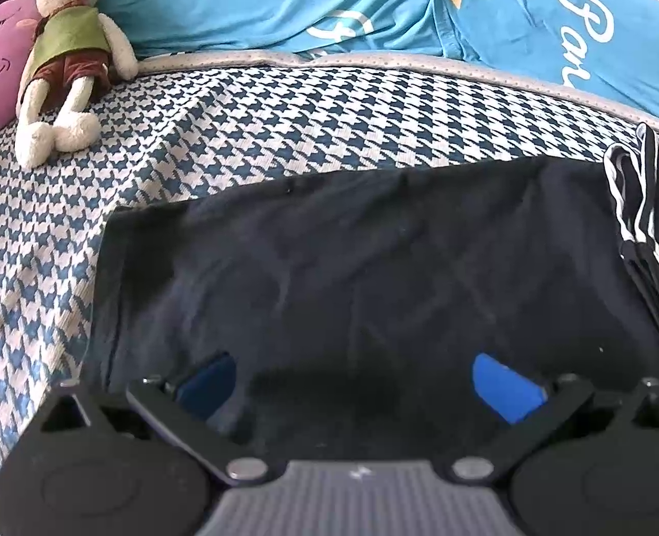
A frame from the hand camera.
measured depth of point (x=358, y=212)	21.5 centimetres
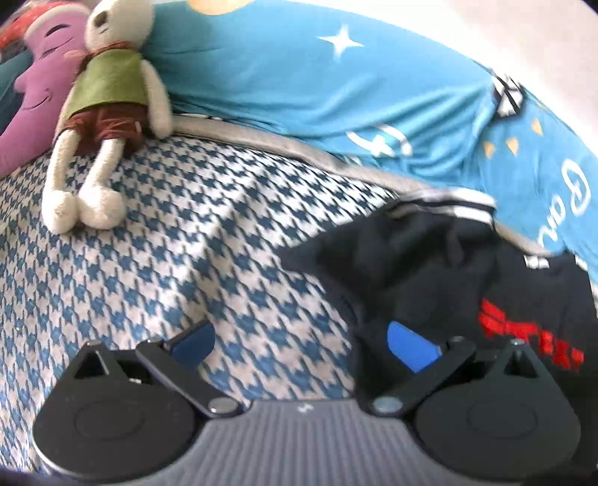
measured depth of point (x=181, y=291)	18.2 centimetres
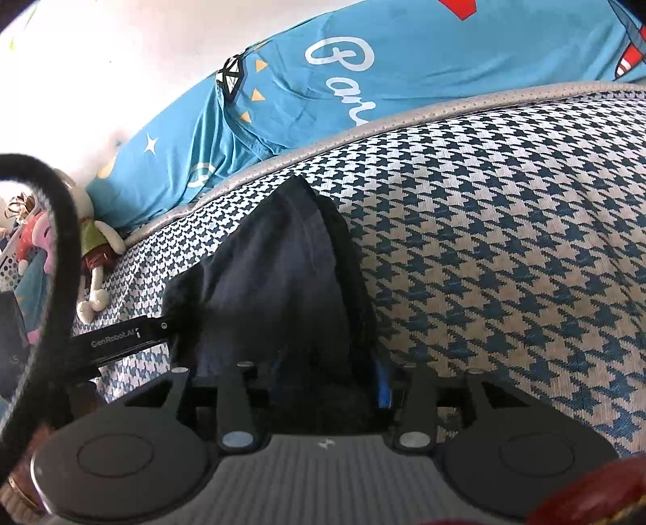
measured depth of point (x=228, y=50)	36.0 centimetres
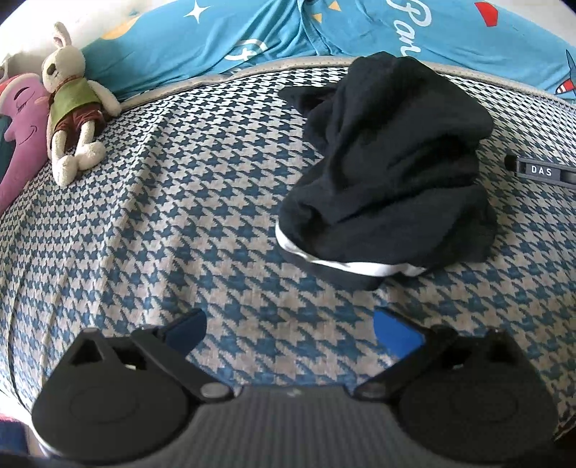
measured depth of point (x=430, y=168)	13.7 centimetres
